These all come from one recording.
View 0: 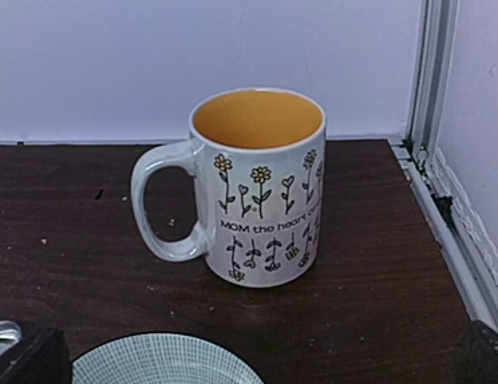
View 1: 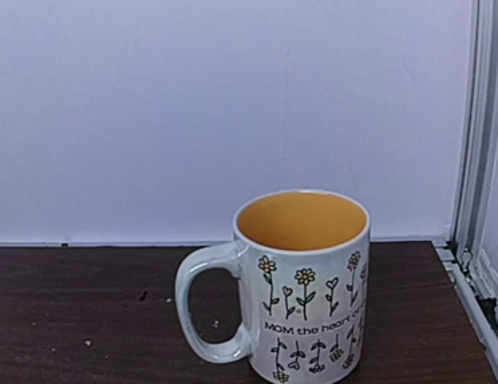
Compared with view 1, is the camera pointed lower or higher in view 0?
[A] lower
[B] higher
A
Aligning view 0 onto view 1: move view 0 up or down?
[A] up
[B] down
B
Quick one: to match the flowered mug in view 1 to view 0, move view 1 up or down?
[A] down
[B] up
B
